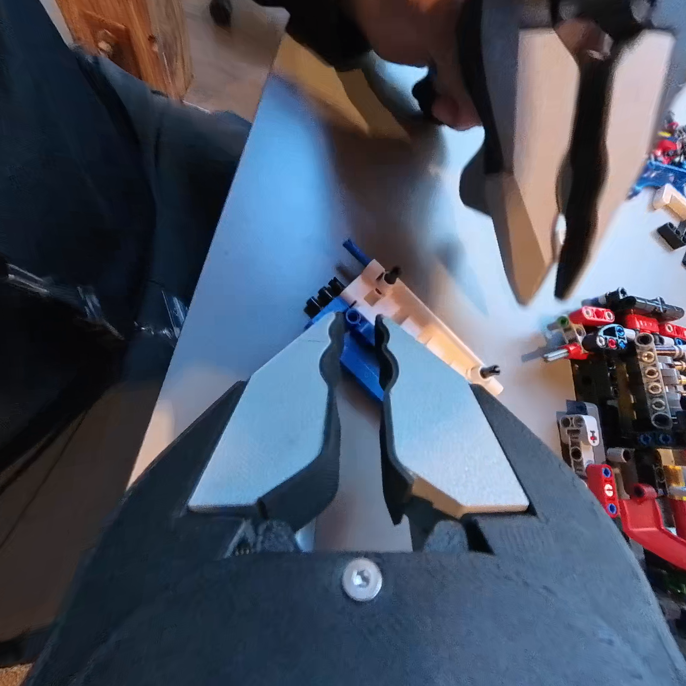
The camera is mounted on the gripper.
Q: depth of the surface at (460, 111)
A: Somewhere near 17.5 centimeters.
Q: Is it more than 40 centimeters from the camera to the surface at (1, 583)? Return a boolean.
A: False
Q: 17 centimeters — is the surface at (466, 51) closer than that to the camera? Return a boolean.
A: True
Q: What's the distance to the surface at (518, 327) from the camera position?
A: The depth is 19.1 centimeters.
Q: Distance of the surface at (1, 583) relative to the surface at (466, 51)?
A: Somewhere around 33.8 centimeters.
